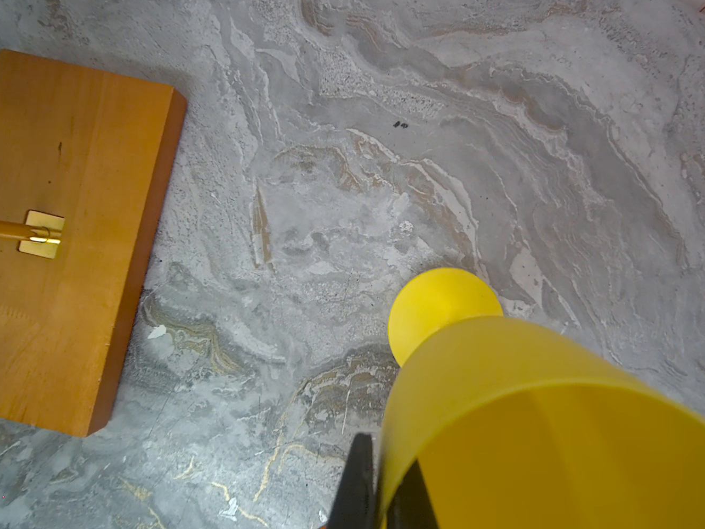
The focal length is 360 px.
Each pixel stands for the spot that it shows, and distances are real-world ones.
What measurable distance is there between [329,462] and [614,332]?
210 millimetres

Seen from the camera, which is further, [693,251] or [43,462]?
[43,462]

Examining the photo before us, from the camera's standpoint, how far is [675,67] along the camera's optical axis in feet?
0.791

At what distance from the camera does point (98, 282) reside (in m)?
0.237

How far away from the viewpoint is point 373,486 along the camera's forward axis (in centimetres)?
7.8

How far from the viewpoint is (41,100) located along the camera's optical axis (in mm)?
245

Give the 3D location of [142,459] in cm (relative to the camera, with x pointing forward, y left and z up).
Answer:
(25.2, 13.8, -12.1)

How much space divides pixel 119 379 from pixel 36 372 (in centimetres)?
4.4

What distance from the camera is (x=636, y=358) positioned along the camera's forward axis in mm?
235

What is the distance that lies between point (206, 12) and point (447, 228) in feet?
0.755

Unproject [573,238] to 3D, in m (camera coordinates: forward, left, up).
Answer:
(0.240, -0.156, 0.017)

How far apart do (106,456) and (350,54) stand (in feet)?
1.013

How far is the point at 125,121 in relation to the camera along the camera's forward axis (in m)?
0.241

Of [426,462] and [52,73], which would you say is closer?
[426,462]

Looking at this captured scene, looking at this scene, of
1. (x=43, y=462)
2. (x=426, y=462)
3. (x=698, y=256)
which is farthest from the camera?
(x=43, y=462)

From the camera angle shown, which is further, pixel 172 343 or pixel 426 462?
pixel 172 343

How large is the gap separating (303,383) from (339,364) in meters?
0.027

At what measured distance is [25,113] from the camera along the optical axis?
245 millimetres

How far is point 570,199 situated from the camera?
24.2cm

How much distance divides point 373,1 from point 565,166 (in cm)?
17.9

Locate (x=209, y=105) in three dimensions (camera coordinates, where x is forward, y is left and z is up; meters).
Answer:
(0.260, 0.102, 0.108)

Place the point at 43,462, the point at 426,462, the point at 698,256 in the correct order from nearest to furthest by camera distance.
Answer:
1. the point at 426,462
2. the point at 698,256
3. the point at 43,462

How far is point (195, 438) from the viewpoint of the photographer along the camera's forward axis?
0.250 m
